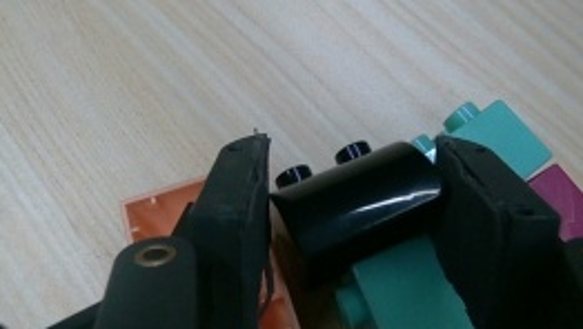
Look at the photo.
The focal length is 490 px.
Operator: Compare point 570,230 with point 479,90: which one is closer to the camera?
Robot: point 570,230
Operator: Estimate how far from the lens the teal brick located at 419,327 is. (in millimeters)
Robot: 96 mm
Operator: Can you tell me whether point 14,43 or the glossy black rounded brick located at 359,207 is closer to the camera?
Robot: the glossy black rounded brick located at 359,207
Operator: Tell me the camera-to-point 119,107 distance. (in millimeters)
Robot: 152 mm
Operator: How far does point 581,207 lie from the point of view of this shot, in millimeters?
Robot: 91 mm
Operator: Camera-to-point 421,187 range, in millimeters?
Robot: 83 mm
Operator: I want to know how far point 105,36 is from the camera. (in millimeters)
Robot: 160 mm
